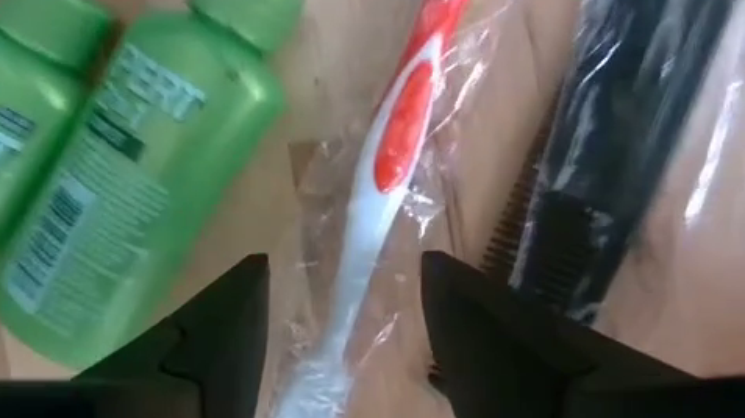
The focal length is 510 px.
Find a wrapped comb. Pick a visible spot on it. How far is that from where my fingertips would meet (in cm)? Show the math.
Where the fingertips would meet: pixel (354, 270), depth ≈ 10.9 cm
Wrapped comb: pixel (623, 106), depth ≈ 11.4 cm
Forward = object depth − fingertip depth = 11.4 − 10.9 = 0.5 cm
Right of the fingertips ≈ 6.2 cm
Down from the fingertips ≈ -3.6 cm
Total distance = √(forward² + right² + down²) = √(0.5² + 6.2² + (-3.6)²) = 7.2 cm
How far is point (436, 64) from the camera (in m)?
0.108
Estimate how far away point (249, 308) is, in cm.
8.1
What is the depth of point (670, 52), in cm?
11.2
